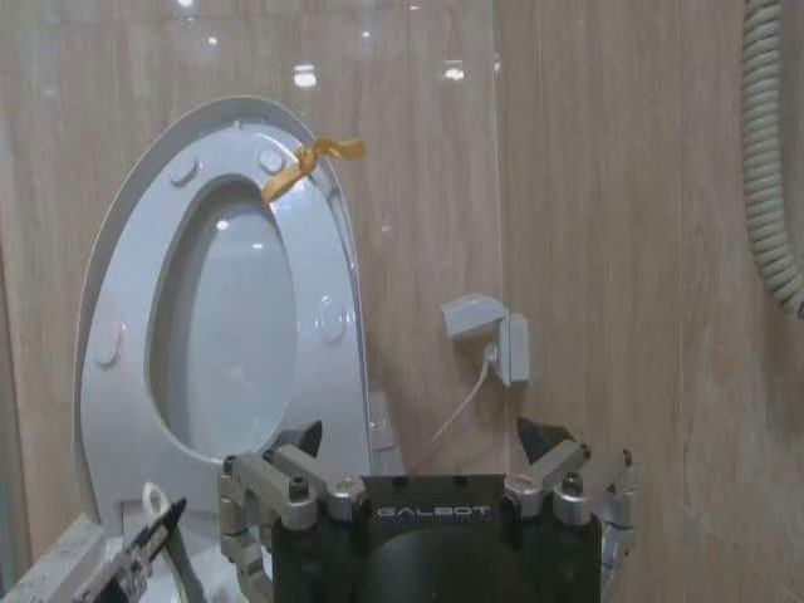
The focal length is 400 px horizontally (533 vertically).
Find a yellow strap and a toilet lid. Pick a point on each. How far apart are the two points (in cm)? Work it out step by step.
Yellow strap: at (305, 153), depth ≈ 57.1 cm
Toilet lid: at (221, 333), depth ≈ 59.1 cm
Difference in the image plane ≈ 23.2 cm
Depth difference = 59.1 - 57.1 = 2.0 cm
Distance = √(difference in the image plane² + depth difference²) = √(23.2² + 2.0²) = 23.3 cm
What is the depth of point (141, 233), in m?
0.565
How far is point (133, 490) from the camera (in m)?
0.534
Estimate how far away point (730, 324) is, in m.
0.309
